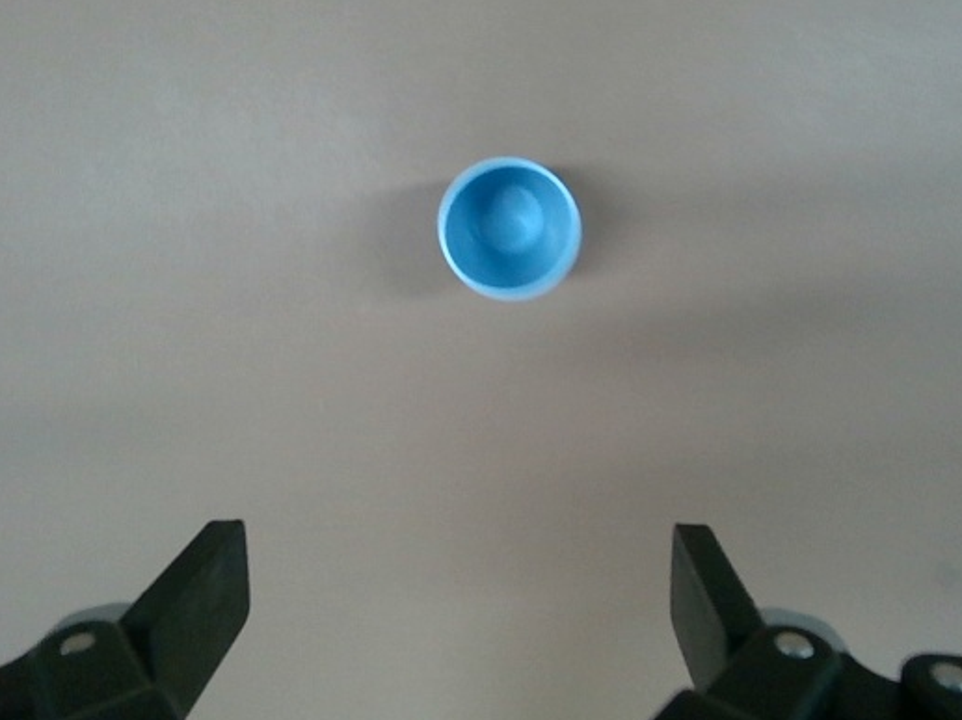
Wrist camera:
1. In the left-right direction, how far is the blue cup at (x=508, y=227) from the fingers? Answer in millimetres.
Right 13 mm.
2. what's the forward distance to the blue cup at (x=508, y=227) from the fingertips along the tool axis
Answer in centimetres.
33.6 cm.
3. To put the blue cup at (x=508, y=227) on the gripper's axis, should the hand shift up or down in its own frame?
Up.
